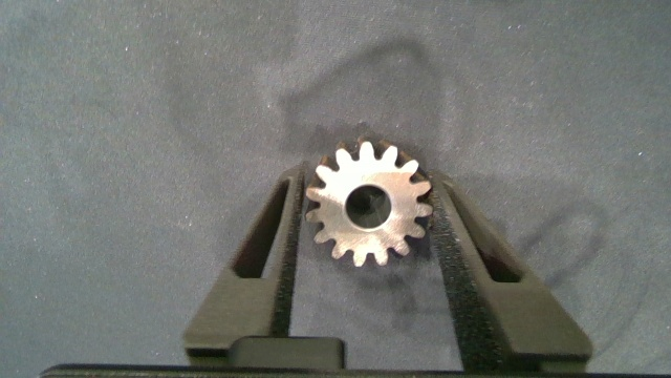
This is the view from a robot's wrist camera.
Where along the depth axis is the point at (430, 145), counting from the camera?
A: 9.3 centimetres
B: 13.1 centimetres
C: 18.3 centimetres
B
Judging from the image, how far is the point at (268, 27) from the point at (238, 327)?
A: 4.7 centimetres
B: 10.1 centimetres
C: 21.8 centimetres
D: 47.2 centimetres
B
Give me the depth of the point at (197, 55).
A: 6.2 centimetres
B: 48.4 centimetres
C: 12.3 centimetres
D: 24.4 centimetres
C
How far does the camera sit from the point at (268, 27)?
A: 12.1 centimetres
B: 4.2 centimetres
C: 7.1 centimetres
A
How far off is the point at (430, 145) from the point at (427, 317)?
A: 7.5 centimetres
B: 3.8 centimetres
A
